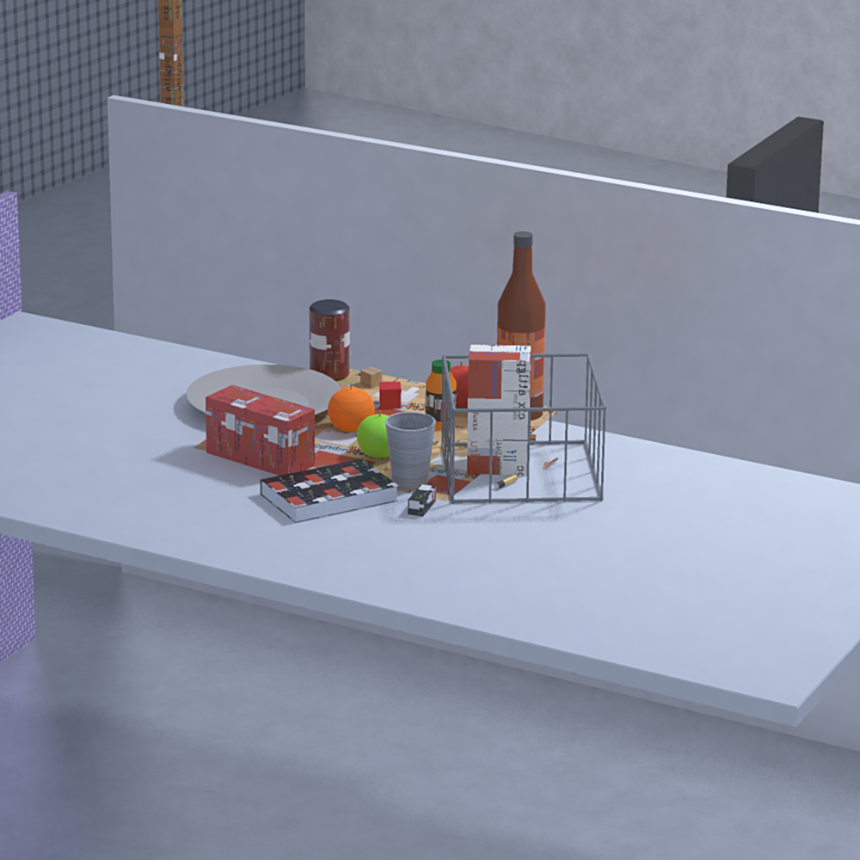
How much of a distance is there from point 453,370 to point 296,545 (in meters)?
0.588

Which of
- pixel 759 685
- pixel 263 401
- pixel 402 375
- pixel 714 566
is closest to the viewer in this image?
pixel 759 685

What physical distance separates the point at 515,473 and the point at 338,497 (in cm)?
30.4

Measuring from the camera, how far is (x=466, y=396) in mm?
5065

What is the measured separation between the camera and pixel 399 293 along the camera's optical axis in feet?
18.051

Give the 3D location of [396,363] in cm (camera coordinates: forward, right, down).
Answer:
(555.4, -5.9, -11.6)

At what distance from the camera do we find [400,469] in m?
4.781

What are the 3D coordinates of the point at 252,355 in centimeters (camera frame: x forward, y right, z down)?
(569.5, -31.8, -13.3)

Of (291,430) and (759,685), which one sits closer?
(759,685)

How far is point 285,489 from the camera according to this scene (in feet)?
15.512

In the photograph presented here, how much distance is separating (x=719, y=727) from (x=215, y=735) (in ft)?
2.828

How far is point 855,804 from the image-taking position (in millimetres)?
5207

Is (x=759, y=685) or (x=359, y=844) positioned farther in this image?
(x=359, y=844)

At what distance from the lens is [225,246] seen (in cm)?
564.2

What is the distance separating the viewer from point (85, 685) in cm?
557.4

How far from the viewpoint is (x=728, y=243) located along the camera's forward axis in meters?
5.167

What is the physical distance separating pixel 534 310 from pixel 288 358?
2.619 feet
